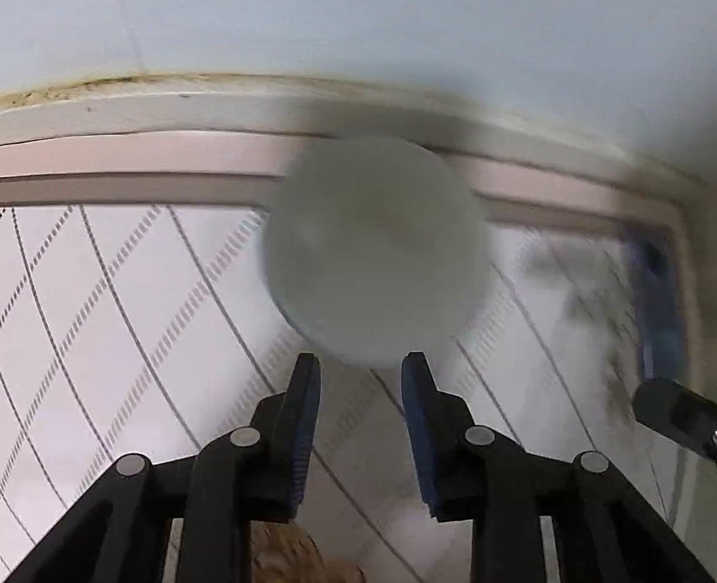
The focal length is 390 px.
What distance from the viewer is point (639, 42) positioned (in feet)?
0.489

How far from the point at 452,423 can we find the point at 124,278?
0.722 feet

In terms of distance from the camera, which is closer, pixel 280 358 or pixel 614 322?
pixel 280 358

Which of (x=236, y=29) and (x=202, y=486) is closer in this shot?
(x=202, y=486)

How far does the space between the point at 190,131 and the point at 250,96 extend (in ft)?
0.182

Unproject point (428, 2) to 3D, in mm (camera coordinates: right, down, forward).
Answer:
(37, -149, 157)

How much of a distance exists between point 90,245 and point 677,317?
1.839 ft

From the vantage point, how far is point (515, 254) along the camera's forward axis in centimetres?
28.8

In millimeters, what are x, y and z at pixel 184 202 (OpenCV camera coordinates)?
(-117, -58, 235)

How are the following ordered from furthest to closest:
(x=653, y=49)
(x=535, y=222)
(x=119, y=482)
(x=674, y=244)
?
(x=674, y=244), (x=535, y=222), (x=653, y=49), (x=119, y=482)

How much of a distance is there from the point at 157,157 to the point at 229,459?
0.233 metres

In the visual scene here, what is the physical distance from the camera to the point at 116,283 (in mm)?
216

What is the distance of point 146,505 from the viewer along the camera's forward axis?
64 millimetres

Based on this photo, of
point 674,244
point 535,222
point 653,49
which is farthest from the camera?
point 674,244

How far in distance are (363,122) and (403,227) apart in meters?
0.103

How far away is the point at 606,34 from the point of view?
152mm

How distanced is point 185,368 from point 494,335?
21.5cm

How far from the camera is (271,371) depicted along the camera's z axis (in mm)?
233

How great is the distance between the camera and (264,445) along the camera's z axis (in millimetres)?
84

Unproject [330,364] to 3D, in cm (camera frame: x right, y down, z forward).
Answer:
(-1.8, 4.6, 24.2)

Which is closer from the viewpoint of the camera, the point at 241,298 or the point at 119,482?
the point at 119,482

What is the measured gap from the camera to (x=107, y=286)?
0.214 m

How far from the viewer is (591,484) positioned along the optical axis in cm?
6.5
